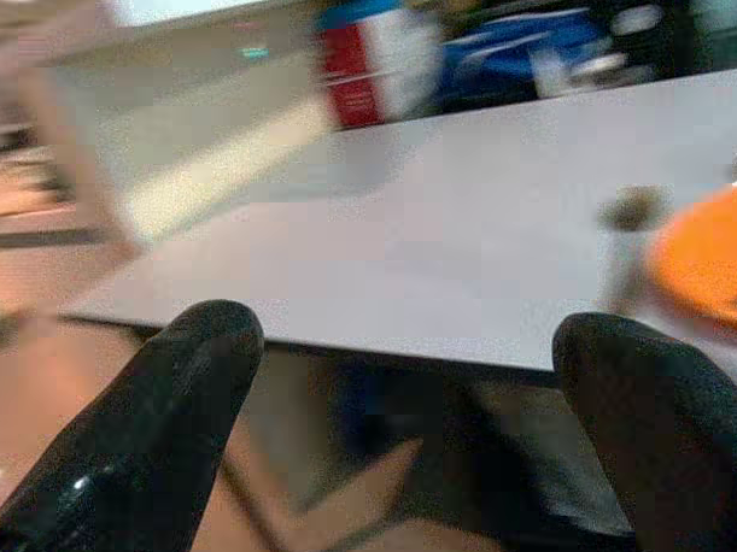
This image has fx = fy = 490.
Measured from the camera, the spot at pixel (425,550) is 0.837 m away.
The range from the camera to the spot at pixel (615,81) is 0.904 m.
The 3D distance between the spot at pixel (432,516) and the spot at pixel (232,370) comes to 0.902 m.
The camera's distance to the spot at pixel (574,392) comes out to 0.095 m.
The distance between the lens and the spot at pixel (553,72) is 0.880 m.
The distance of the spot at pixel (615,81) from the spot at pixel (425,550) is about 0.911 m.
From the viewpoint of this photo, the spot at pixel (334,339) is 0.426 m away.
